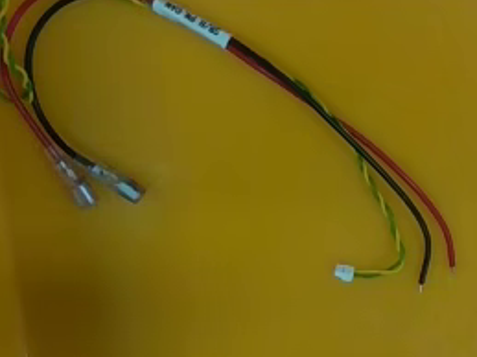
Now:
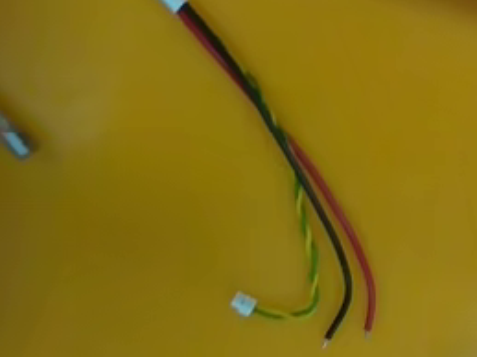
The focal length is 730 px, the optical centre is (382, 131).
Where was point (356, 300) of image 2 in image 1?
[436, 244]
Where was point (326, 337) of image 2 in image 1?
[420, 282]
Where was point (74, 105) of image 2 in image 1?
[165, 146]
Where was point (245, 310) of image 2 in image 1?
[347, 277]
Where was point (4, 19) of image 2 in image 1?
[93, 92]
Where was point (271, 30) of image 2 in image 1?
[305, 39]
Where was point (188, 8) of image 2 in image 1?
[234, 41]
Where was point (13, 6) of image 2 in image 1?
[97, 80]
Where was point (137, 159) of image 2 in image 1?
[226, 176]
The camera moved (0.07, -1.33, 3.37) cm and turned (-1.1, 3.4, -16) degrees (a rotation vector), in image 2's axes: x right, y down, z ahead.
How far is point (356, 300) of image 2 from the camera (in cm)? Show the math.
Match in image 1: (436, 244)
Lens distortion: small
Corrected for the turn = (436, 244) rotated by (1.1, -3.4, 16) degrees = (362, 234)
Parallax in y = 234 - 300 = -66 px
Pixels from centre = 234 - 131 = 103 px
Depth = (focal length · move down - pixels from centre · move ahead) / parallax = (730 · (-1.33) - 103 · 3.37) / (-66) = (-970.9 - 347.11) / (-66) = -1318.01 / (-66) = 20.0 cm
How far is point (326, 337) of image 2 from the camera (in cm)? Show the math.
Match in image 1: (420, 282)
Lens distortion: small
Corrected for the turn = (420, 282) rotated by (1.1, -3.4, 16) degrees = (336, 266)
Parallax in y = 266 - 337 = -71 px
Pixels from centre = 266 - 131 = 135 px
Depth = (focal length · move down - pixels from centre · move ahead) / parallax = (730 · (-1.33) - 135 · 3.37) / (-71) = (-970.9 - 454.95) / (-71) = -1425.85 / (-71) = 20.1 cm
